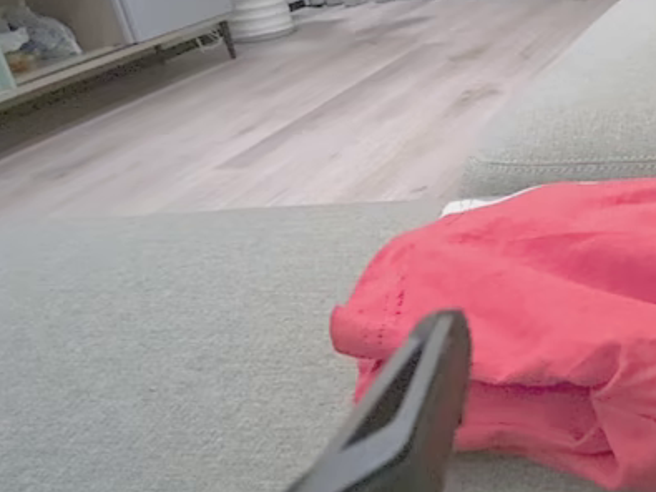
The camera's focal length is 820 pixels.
the folded red garment at pixel x=621, y=334 vs the surface at x=326, y=52 closest ... folded red garment at pixel x=621, y=334
range to the surface at x=200, y=103 (feet) ... 9.1
distance between the folded red garment at pixel x=621, y=334 and the surface at x=205, y=276 (feet) ... 1.0
